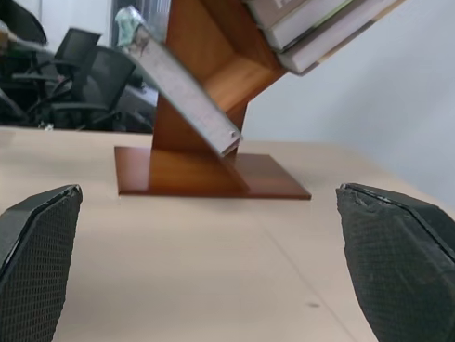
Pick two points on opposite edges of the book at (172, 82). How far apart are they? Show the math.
True size: about 3.6 cm
Endpoints: (160, 93), (186, 71)
Size in the image = sqrt((186 - 160)^2 + (93 - 71)^2) = 34 px
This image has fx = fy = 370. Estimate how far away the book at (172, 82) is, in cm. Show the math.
Distance = focal length * true size / size in the image = 370 * 3.6 / 34 = 39.2 cm
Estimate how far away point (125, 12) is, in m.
0.440
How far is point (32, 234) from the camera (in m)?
0.071
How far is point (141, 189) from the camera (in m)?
0.498
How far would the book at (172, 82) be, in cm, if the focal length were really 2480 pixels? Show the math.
Distance = focal length * true size / size in the image = 2480 * 3.6 / 34 = 262.6 cm
